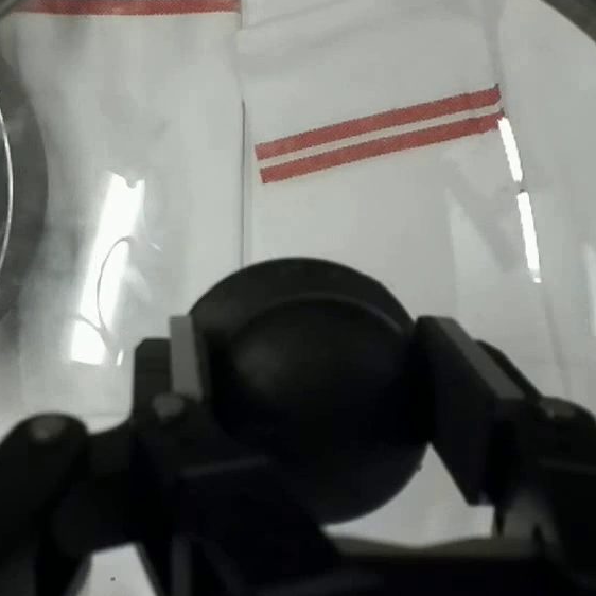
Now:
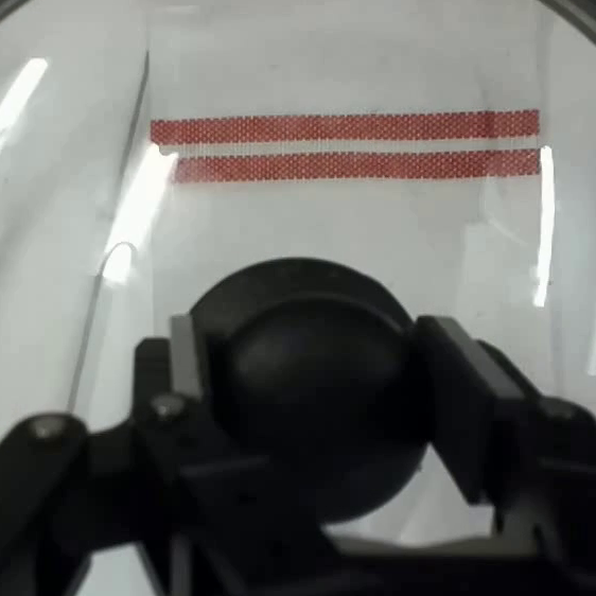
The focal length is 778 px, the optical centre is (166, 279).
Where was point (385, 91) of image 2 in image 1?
[396, 94]
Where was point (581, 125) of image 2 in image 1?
[525, 88]
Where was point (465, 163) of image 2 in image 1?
[454, 129]
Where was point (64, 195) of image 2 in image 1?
[209, 203]
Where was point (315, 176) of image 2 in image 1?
[362, 157]
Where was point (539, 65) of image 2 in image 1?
[491, 55]
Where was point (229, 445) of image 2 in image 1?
on the gripper
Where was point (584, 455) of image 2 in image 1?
on the gripper
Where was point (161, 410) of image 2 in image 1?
on the gripper
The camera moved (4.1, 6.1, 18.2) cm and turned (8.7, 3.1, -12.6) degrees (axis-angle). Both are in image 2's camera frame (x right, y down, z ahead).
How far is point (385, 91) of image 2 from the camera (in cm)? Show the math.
Match in image 1: (396, 94)
Lens distortion: small
With the camera's turn undone = (396, 94) rotated by (-8.7, -3.1, 12.6) degrees = (368, 264)
Disparity in y = 264 − 91 = 173 px
Pixels from centre = 264 − 279 = -15 px
Depth = (focal length × move down − pixels from centre × move ahead) / disparity = (778 × 6.1 − (-15) × 18.2) / 173 = (4745.8 − (-273)) / 173 = 5018.8 / 173 = 29.0 cm
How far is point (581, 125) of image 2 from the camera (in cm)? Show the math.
Match in image 1: (525, 88)
Lens distortion: small
With the camera's turn undone = (525, 88) rotated by (-8.7, -3.1, 12.6) degrees = (488, 286)
Disparity in y = 286 − 125 = 161 px
Pixels from centre = 286 − 279 = 7 px
Depth = (focal length × move down − pixels from centre × move ahead) / disparity = (778 × 6.1 − 7 × 18.2) / 161 = (4745.8 − 127.4) / 161 = 4618.4 / 161 = 28.7 cm
